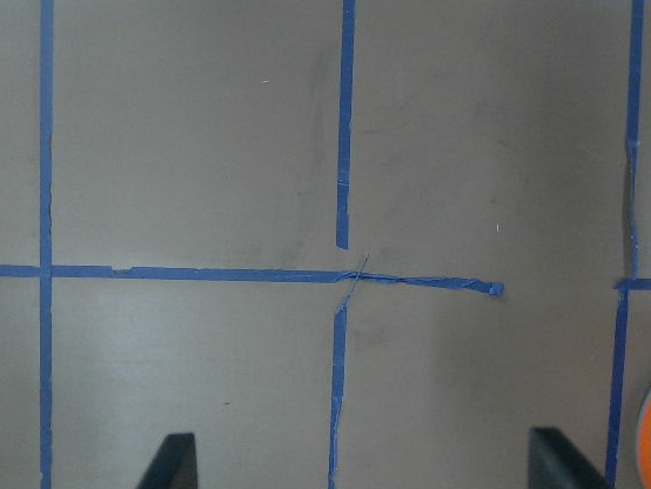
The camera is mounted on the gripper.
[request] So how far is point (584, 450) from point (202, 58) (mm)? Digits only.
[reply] 457
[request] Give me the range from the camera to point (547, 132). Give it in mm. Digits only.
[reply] 451
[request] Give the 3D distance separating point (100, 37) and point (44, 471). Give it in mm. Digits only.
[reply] 363
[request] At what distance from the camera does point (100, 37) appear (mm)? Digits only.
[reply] 438
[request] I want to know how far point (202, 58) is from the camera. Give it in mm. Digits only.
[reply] 441
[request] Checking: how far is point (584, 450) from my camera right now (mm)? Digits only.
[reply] 464
